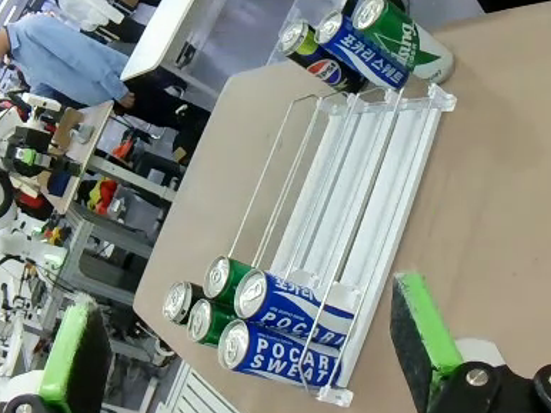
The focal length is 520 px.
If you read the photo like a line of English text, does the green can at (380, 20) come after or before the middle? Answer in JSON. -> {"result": "after"}
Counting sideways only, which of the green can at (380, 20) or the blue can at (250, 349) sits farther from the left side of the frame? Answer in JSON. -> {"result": "the green can"}
